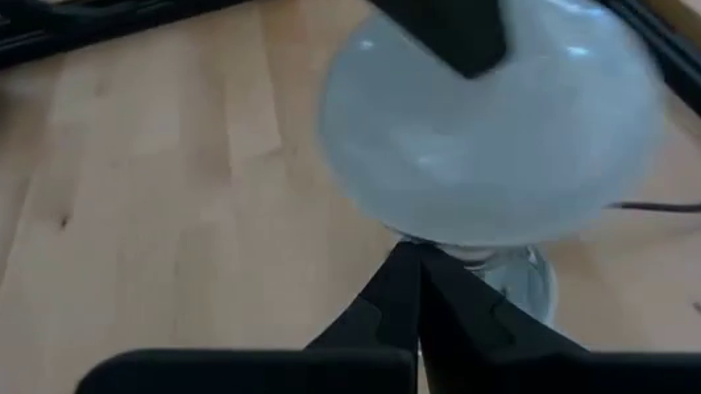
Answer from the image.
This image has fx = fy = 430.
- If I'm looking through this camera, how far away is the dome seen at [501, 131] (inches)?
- Depth: 4.3 in.
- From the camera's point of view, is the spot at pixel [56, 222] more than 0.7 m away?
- no
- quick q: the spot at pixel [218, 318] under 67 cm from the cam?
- yes
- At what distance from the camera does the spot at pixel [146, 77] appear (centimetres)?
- It's roughly 42.2 cm from the lens.
